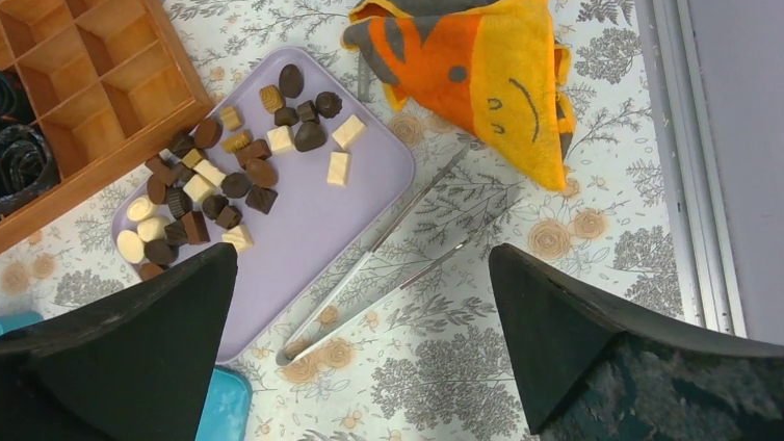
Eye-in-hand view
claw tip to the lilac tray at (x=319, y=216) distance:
33.2cm.
